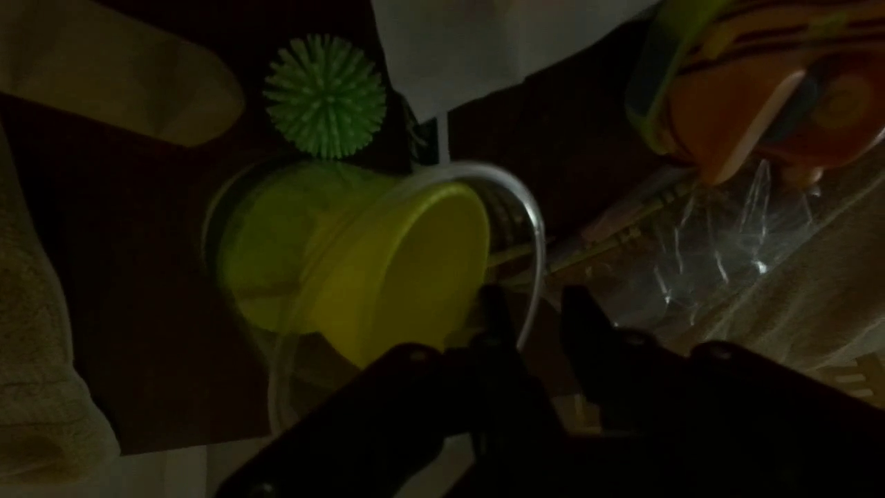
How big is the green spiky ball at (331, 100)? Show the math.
Real size ≈ 3.9 cm
Edge pixels: (273, 62), (376, 130)
Apparent size = sqrt((376 - 273)^2 + (130 - 62)^2) = 123 px
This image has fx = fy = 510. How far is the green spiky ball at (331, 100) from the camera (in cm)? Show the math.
Distance from the camera = focal length * real size / apparent size = 510 * 3.9 / 123 = 16.2 cm
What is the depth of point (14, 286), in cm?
20.9
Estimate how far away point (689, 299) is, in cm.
29.2
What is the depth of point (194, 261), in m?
0.23
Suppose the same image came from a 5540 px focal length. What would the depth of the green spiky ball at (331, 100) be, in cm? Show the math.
Distance from the camera = focal length * real size / apparent size = 5540 * 3.9 / 123 = 175.7 cm
